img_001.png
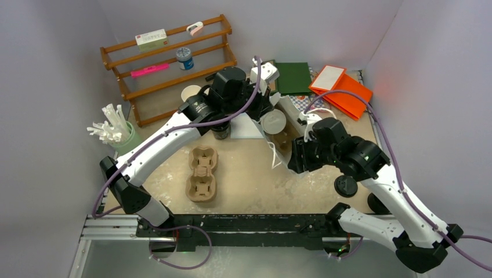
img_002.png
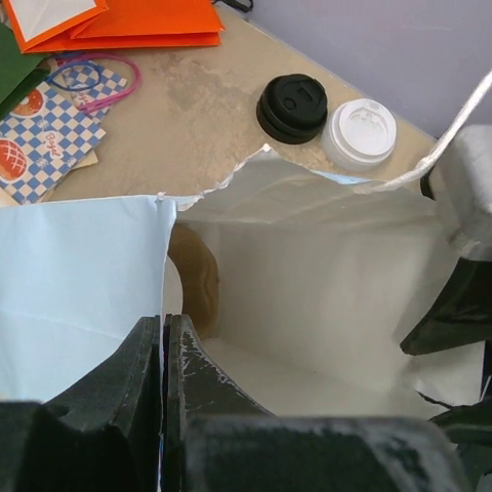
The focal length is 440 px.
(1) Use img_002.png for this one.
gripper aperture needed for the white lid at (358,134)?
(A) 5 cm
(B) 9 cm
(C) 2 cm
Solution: (B) 9 cm
